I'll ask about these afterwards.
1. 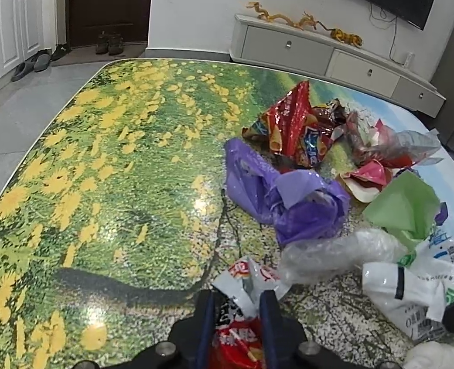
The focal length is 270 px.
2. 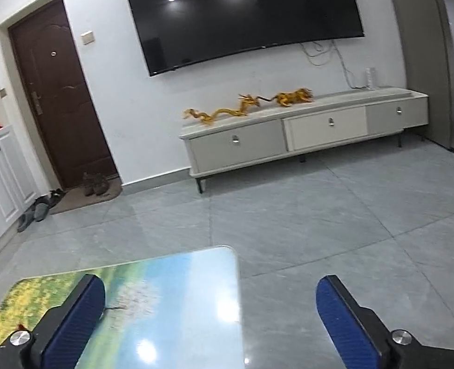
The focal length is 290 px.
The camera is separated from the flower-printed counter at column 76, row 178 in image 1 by 186 millimetres.
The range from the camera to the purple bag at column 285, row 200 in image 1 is 143 millimetres.
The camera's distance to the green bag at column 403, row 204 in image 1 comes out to 142 millimetres.
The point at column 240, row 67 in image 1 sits 412 millimetres from the camera.
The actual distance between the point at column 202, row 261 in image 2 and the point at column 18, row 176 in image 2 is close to 2664 millimetres.
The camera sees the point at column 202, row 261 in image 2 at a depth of 518 millimetres.
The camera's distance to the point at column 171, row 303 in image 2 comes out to 438 millimetres.
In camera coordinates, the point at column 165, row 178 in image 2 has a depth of 2189 millimetres.
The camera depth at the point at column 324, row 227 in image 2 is 1282 millimetres.
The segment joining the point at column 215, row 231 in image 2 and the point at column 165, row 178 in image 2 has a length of 882 millimetres.
